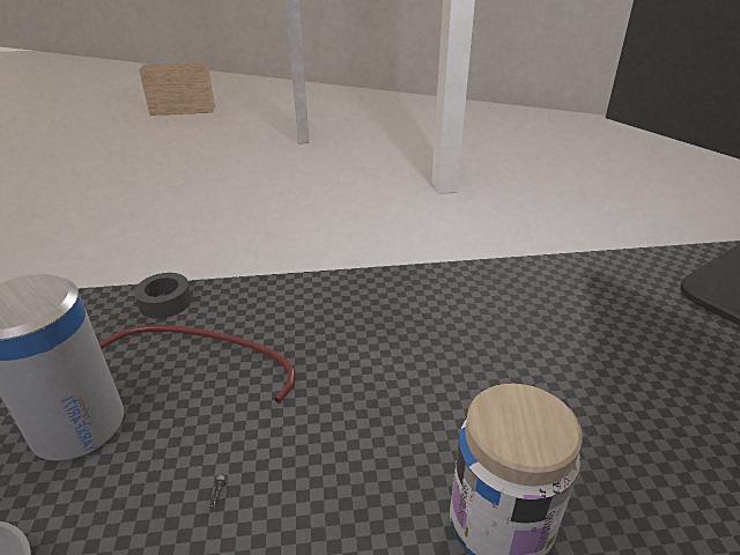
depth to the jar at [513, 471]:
27.1 cm.
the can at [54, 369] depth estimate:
34.5 cm.
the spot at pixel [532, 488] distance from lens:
27.7 cm.
